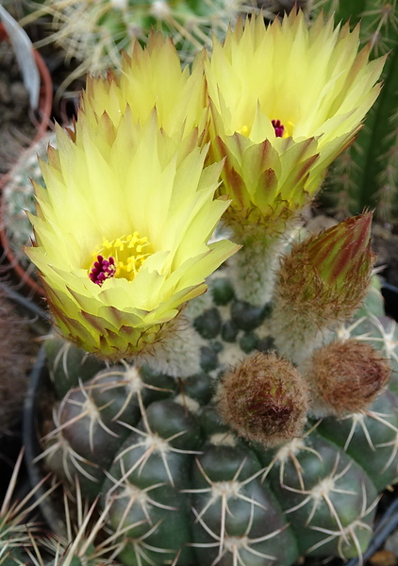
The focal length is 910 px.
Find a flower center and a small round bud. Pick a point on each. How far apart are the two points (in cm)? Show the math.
Flower center: pixel (120, 258), depth ~ 21.0 cm
Small round bud: pixel (264, 400), depth ~ 20.1 cm
Difference in the image plane ~ 4.5 cm
Depth difference = 21.0 - 20.1 = 0.9 cm
Distance = sqrt(difference in the image plane**2 + depth difference**2) = sqrt(4.5**2 + 0.9**2) = 4.6 cm
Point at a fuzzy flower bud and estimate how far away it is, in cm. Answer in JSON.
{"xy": [322, 286], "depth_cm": 20.6}
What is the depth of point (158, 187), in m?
0.189
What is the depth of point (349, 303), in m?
0.210
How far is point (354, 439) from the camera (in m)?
0.237
